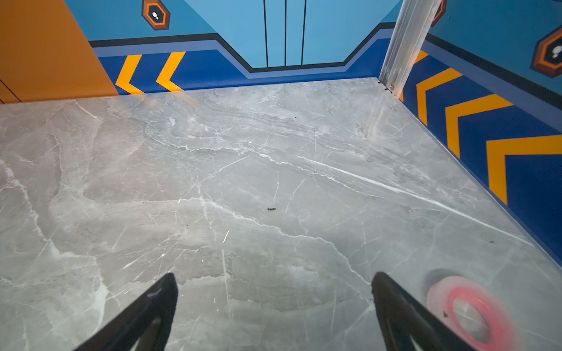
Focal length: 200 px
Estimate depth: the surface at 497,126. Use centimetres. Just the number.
25.5
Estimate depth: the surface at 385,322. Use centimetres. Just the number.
8.7
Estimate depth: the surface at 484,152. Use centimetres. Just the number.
27.2
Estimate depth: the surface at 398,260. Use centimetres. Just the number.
16.9
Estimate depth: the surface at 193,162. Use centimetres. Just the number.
25.8
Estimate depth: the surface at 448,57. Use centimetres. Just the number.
31.3
